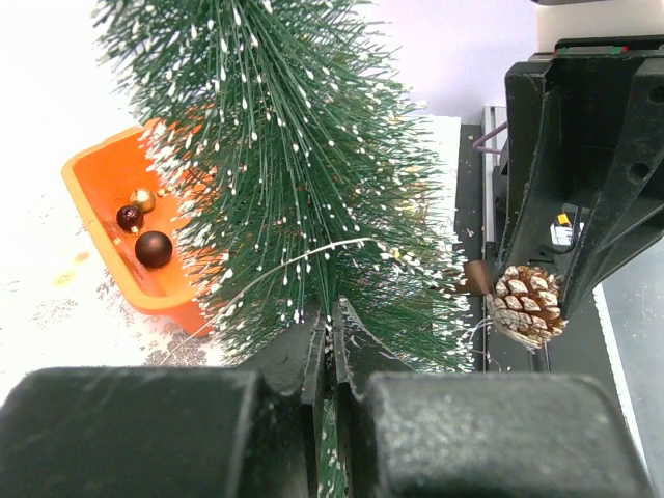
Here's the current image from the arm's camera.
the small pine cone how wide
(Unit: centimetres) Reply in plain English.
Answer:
To fit around the small pine cone, the fingers should spread 4.0 cm.
